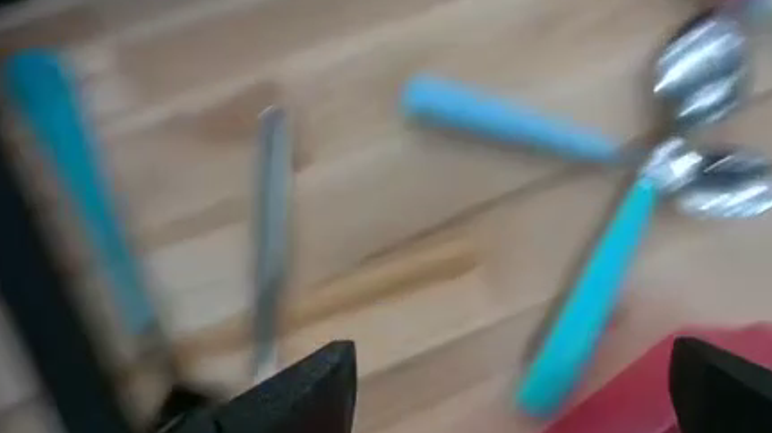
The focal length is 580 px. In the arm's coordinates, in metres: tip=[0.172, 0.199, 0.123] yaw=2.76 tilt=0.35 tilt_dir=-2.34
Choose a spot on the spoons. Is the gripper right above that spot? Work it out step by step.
Spoons: pixel (699, 72)
Spot straight below the gripper: (444, 300)
Error right in the picture ~ 0.107 m
Error up in the picture ~ 0.096 m
Picture right, in the arm's axes = (cos(yaw), sin(yaw)) = (cos(2.76), sin(2.76)) = (-0.928, 0.372)
Picture up, in the arm's axes = (-sin(yaw), cos(yaw)) = (-0.372, -0.928)
Move = error right * picture right + error up * picture up = 0.107 * (-0.928, 0.372) + 0.096 * (-0.372, -0.928) = (-0.135, -0.049) m
New position = tip + move = (0.172, 0.199) + (-0.135, -0.049) = (0.037, 0.150) m
Distance to move = sqrt((-0.135)**2 + (-0.049)**2) = 0.144 m
Lined up (within 0.02 m)? 0.144 >= 0.02, so no
